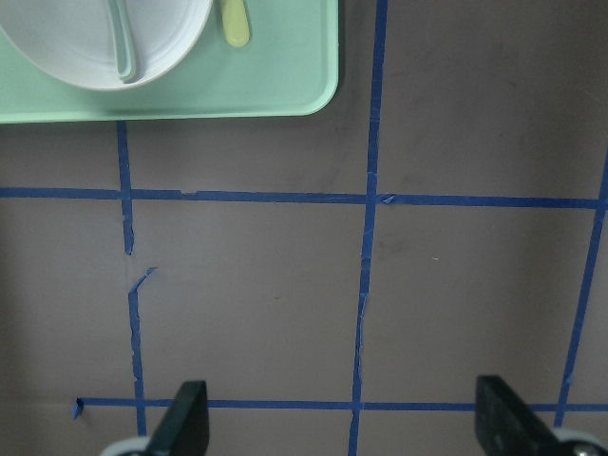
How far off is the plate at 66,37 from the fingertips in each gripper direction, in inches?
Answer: Left: 9.0 inches / up: 8.1 inches / forward: 10.0 inches.
